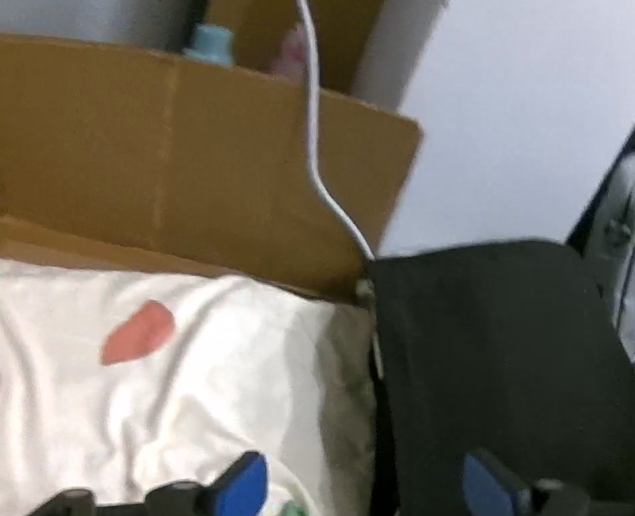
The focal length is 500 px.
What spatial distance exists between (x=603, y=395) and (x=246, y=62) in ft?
2.17

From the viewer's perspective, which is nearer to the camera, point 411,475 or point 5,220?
point 411,475

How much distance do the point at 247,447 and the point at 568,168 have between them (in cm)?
39.4

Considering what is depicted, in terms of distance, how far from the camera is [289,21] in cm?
69.2

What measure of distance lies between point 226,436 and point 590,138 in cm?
42.7

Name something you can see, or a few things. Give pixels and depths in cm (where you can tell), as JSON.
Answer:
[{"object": "folded black garment", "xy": [496, 379], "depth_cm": 37.4}, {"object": "white panel", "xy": [537, 44], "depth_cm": 38.4}, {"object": "white cable", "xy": [312, 91]}, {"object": "white bear-print sheet", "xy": [54, 366], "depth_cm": 36.8}, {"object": "cardboard box", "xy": [134, 152], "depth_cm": 46.9}]

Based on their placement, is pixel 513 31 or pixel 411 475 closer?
pixel 411 475

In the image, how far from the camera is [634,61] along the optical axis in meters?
0.38

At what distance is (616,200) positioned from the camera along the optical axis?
0.49 m

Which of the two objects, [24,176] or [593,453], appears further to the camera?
[24,176]

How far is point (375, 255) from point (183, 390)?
0.761 feet

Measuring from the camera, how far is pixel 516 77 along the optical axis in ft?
1.32

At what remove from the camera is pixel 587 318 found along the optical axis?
1.418 ft

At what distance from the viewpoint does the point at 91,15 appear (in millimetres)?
467

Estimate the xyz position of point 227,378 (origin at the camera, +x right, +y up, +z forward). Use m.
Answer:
(-0.076, -0.098, 0.402)

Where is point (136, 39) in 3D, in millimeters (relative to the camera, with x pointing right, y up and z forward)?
(-234, 287, 571)

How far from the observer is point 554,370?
38.6cm

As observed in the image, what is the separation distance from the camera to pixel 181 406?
0.37 m
